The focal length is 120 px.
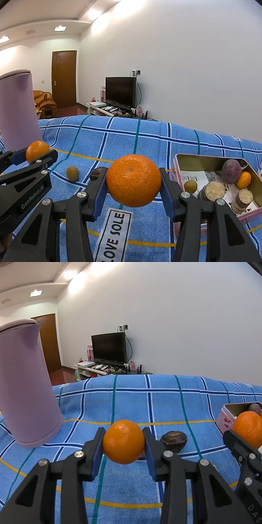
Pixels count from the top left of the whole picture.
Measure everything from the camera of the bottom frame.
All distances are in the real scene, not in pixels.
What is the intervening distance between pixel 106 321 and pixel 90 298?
774mm

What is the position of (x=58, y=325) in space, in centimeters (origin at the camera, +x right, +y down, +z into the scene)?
(-232.9, -230.2, 310.5)

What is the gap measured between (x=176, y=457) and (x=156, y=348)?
4.867ft

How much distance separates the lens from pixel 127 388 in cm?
28.1

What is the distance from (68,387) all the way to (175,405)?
0.27m

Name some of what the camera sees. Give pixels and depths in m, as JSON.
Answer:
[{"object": "dark brown fruit", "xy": [174, 441], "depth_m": 0.168}, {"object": "tall lilac kettle", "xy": [20, 391], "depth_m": 0.135}, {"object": "blue checked cloth", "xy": [130, 403], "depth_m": 0.262}]

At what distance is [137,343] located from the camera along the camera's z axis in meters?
1.55

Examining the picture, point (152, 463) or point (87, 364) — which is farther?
point (87, 364)

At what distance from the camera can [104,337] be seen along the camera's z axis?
5.622ft

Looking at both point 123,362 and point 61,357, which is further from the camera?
point 61,357

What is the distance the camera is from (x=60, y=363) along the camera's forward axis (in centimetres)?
370.6

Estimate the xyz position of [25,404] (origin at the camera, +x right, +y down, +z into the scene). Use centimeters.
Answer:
(-17.2, 1.6, 14.6)

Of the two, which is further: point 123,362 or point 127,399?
point 123,362

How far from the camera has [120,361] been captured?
1696 millimetres

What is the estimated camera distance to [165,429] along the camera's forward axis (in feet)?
0.73

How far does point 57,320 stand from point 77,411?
14.469 ft

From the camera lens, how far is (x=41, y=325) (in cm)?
274.3

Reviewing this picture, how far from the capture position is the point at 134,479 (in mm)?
133
